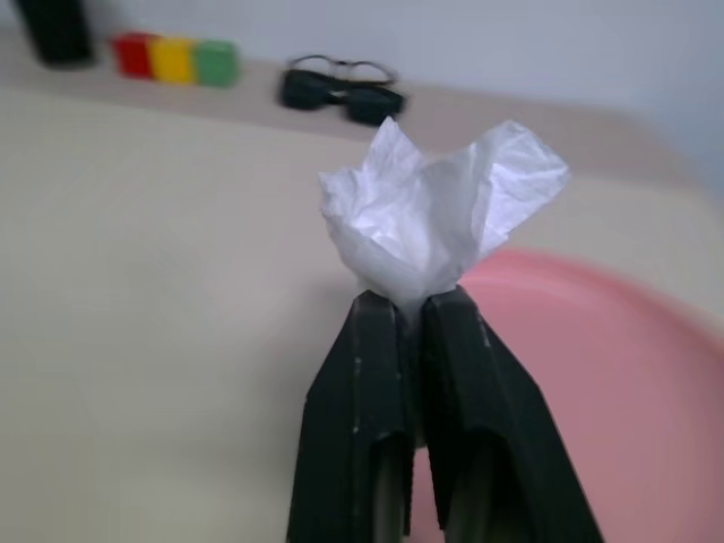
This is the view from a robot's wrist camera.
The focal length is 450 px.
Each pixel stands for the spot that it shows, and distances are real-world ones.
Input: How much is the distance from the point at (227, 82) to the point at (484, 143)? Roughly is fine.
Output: 507 millimetres
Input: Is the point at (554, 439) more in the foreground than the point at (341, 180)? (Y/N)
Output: Y
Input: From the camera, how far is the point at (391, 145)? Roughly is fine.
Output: 108 millimetres
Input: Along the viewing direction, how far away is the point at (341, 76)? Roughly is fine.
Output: 581 millimetres
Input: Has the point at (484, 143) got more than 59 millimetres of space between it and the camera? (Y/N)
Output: Y
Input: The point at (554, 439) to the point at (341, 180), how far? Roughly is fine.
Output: 68 millimetres
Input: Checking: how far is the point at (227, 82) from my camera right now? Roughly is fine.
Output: 524 millimetres
